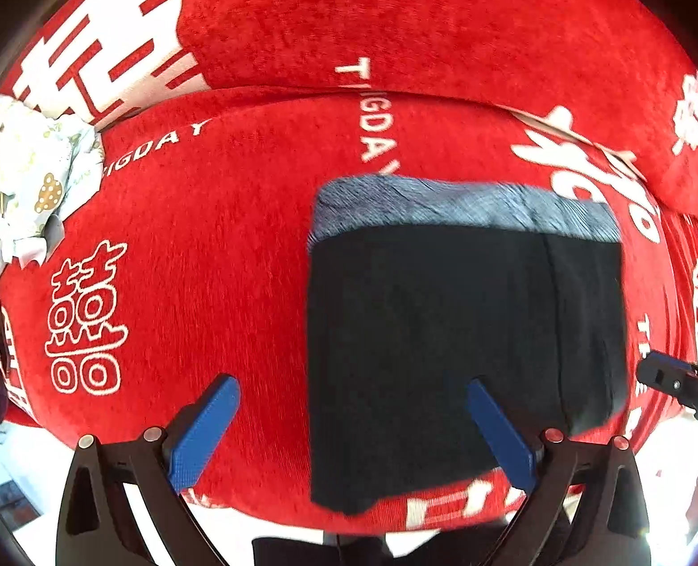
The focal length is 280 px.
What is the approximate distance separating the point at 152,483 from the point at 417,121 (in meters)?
0.343

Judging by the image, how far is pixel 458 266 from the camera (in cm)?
15.1

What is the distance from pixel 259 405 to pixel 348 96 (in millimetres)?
336

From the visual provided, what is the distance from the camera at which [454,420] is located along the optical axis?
14.2cm

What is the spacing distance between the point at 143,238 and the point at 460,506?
0.434 m

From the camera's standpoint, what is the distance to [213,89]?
0.255 metres

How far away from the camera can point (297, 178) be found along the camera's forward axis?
246 millimetres

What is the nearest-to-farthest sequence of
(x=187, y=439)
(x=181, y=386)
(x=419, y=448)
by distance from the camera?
(x=187, y=439) < (x=419, y=448) < (x=181, y=386)

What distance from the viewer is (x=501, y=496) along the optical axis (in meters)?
0.191

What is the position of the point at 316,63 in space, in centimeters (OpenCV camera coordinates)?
(-3.5, -23.5, 22.3)

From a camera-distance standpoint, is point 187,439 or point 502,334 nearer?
point 187,439

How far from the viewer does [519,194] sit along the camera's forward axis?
158 millimetres

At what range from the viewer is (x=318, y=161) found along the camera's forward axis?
0.819ft

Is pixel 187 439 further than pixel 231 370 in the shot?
No

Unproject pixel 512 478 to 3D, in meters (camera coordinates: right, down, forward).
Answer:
(0.053, 0.063, 0.060)

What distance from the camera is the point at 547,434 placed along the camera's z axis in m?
0.060

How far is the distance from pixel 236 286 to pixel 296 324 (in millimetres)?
63

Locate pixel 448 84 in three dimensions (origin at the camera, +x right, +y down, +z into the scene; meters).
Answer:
(0.108, -0.217, 0.227)

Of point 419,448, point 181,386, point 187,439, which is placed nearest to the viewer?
point 187,439

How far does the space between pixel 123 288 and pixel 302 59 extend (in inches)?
12.09

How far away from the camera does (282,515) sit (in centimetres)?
18.5

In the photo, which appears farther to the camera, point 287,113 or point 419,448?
point 287,113

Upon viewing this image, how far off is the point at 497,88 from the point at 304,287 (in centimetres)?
29.5
